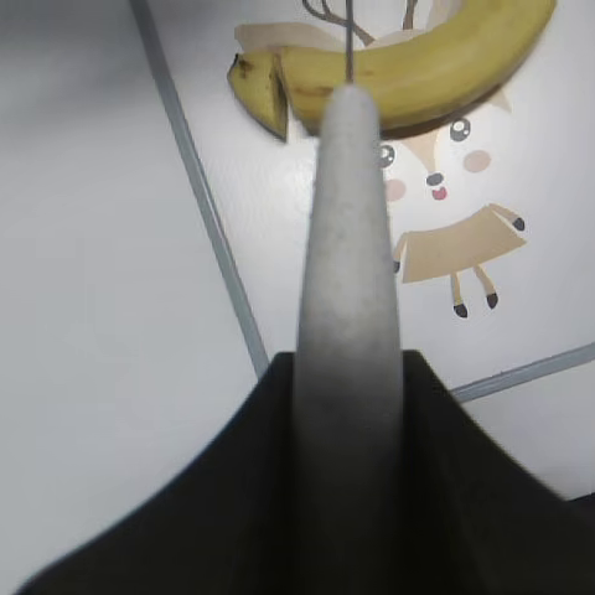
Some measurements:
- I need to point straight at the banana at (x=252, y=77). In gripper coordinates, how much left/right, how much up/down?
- 1.6 in left; 1.6 in up.
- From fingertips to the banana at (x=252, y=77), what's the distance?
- 8.0 in.
